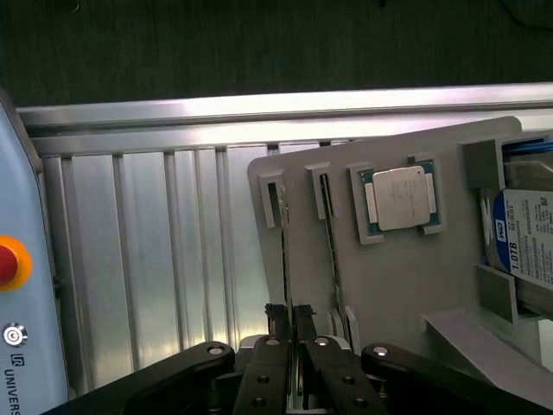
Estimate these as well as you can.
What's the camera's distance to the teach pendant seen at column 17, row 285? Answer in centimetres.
22.2
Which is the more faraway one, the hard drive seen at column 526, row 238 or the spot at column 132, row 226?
spot at column 132, row 226
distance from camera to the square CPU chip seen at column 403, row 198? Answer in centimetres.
24.0
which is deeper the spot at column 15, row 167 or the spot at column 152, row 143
spot at column 152, row 143
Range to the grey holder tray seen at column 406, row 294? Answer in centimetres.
26.0
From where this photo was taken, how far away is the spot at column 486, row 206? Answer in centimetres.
24.1
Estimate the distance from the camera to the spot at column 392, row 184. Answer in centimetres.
23.9
